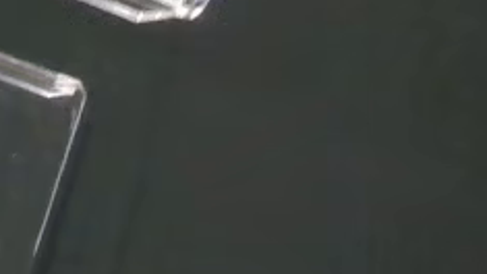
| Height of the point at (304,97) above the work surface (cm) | 0.0 |
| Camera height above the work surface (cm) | 40.2 |
